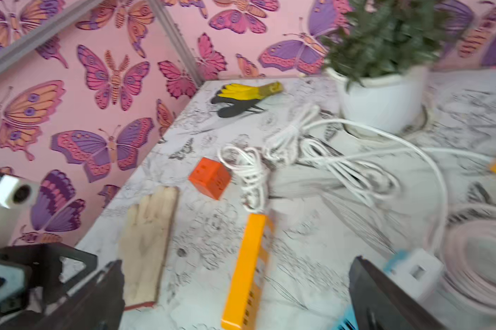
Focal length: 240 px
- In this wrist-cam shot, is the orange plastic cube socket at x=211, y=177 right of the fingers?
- no
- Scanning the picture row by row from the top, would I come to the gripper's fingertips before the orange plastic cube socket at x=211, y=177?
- no
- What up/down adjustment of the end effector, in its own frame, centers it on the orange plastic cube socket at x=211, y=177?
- down by 197 mm
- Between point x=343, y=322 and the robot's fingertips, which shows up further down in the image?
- point x=343, y=322
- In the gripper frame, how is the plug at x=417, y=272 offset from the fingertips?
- right by 180 mm, down by 130 mm and forward by 97 mm
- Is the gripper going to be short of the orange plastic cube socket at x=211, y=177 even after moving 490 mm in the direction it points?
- no
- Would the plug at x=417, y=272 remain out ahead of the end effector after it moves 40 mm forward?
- yes
